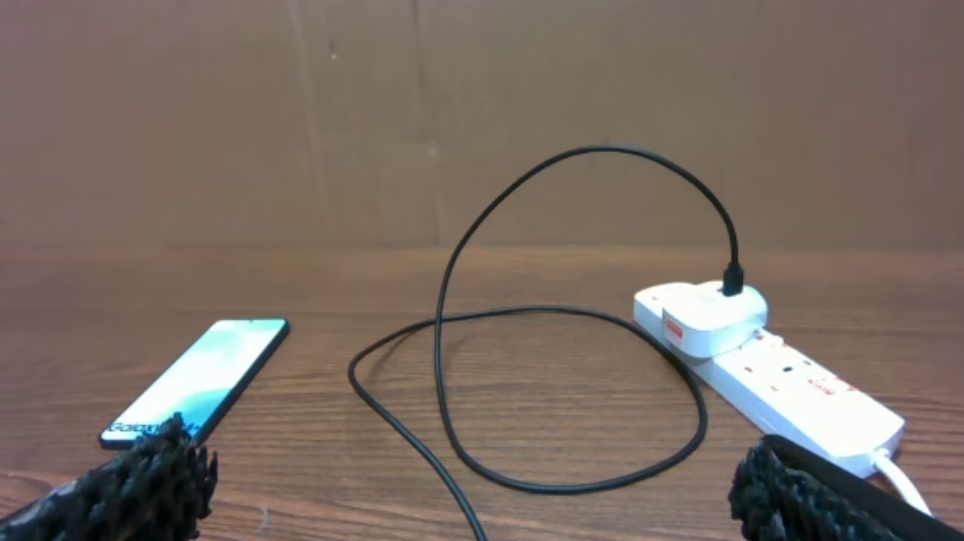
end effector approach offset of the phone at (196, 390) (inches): 10
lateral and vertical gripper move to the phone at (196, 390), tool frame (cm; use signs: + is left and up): (+22, -19)
